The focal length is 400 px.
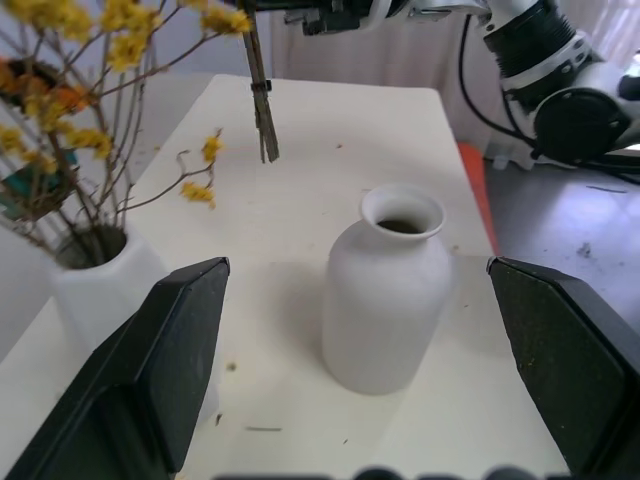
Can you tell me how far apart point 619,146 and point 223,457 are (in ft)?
1.20

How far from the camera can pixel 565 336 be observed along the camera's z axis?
2.83 inches

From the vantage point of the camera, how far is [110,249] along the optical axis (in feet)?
0.59

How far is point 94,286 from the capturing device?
0.535 feet

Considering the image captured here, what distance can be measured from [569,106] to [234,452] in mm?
346

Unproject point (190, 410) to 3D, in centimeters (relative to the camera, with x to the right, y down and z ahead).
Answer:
(-2.4, 3.2, 7.4)

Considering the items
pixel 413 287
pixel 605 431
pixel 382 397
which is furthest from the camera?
pixel 382 397

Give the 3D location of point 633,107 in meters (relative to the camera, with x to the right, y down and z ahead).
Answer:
(0.239, -0.103, 0.295)

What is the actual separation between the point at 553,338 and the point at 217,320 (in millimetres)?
72

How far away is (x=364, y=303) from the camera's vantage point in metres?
0.22

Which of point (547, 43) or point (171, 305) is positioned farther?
point (547, 43)

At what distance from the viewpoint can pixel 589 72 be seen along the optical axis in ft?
1.01

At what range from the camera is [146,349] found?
0.06 metres

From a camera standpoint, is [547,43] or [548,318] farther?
[547,43]

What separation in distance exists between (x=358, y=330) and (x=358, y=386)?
0.05 meters

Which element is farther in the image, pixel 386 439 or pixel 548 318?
pixel 386 439

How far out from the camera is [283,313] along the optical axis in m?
0.31

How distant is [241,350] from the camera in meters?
0.29

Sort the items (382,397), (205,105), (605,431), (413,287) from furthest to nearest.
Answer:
1. (205,105)
2. (382,397)
3. (413,287)
4. (605,431)

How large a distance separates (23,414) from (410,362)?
24.6 cm

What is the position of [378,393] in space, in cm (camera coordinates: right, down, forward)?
(4.0, 10.2, 26.5)

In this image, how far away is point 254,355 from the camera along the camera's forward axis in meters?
0.28

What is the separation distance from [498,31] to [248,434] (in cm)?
35.2
